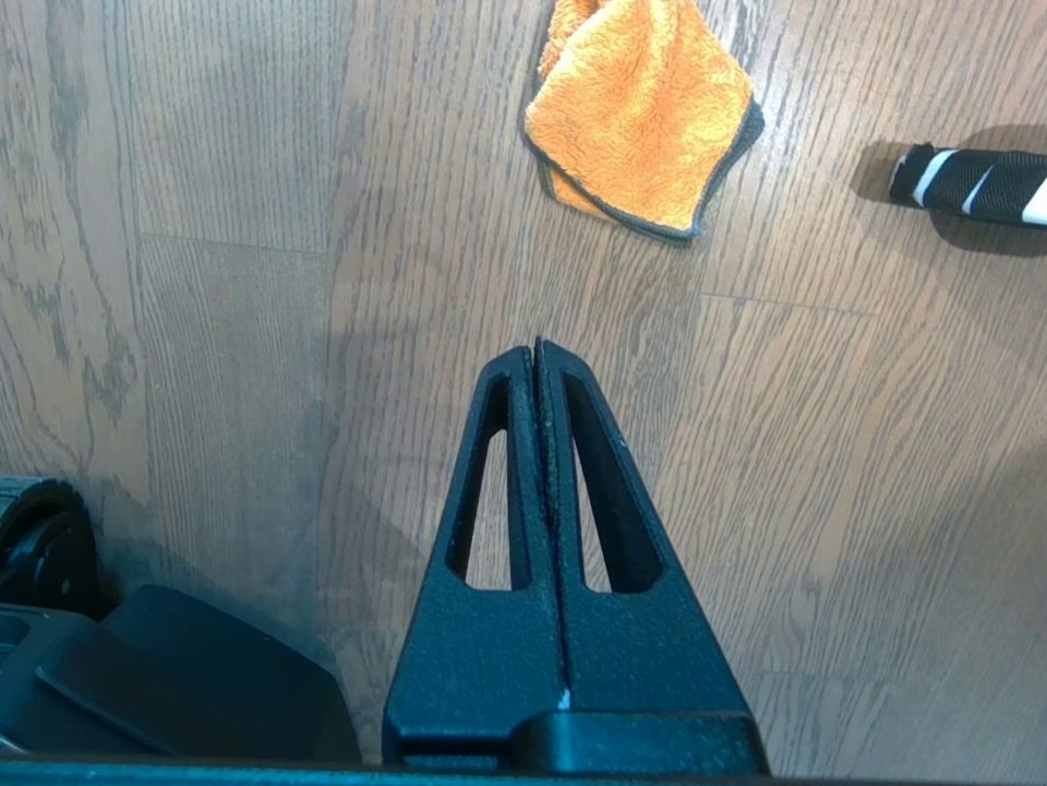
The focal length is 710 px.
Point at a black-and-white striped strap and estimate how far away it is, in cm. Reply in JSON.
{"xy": [976, 183], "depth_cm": 36.3}
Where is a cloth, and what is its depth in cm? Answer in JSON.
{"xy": [641, 110], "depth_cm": 39.1}
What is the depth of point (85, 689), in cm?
33.9
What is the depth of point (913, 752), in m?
0.604
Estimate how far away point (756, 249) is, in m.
0.454
